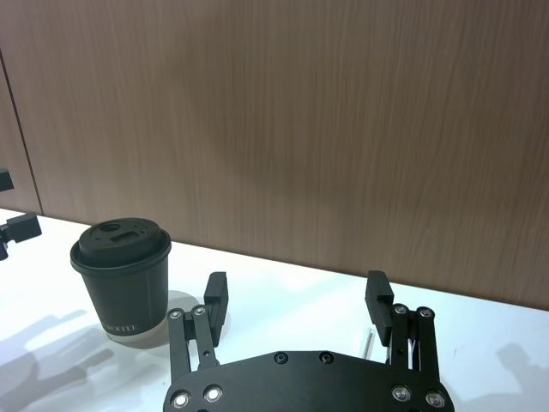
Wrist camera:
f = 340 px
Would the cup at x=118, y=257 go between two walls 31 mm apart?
nope
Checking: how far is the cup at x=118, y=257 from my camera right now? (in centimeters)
29.3 cm
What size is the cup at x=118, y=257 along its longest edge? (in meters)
0.124 m
